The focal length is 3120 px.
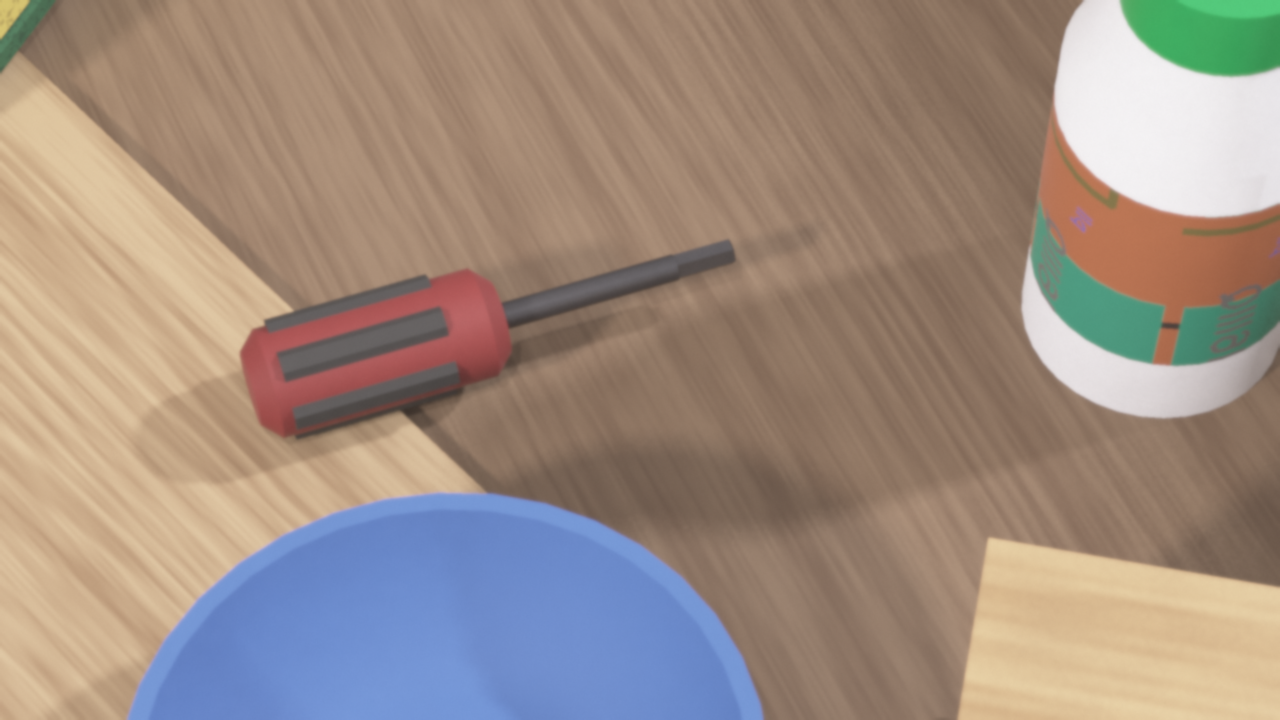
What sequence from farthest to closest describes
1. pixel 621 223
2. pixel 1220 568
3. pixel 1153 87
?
1. pixel 621 223
2. pixel 1220 568
3. pixel 1153 87

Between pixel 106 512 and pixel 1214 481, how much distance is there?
0.179 meters

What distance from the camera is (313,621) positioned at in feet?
1.549

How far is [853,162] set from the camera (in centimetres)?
54.4

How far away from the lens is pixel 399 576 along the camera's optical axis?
475 millimetres

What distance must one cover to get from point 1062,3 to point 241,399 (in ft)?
0.547

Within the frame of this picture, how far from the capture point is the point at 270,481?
504 mm

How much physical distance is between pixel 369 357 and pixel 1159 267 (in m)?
0.125

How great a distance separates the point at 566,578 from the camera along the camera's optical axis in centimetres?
47.2

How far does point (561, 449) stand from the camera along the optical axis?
510mm

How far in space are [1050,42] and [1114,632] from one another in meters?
0.159

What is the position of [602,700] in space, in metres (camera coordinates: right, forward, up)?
(-0.006, 0.472, -0.051)

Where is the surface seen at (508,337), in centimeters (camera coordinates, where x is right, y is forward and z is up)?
(-2.1, 50.4, 0.4)

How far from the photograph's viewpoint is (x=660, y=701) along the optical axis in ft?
1.528

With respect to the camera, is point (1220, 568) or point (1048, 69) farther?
point (1048, 69)

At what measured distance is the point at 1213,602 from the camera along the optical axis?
434mm

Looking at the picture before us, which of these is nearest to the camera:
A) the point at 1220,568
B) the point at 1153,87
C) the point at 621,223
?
the point at 1153,87

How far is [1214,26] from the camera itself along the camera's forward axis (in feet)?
1.457

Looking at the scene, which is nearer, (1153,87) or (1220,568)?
(1153,87)

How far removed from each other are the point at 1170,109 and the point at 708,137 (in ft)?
0.366

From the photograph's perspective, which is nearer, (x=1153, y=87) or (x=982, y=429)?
(x=1153, y=87)

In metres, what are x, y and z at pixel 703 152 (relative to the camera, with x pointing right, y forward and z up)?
(0.011, 0.545, 0.036)

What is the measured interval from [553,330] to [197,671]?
0.096 meters
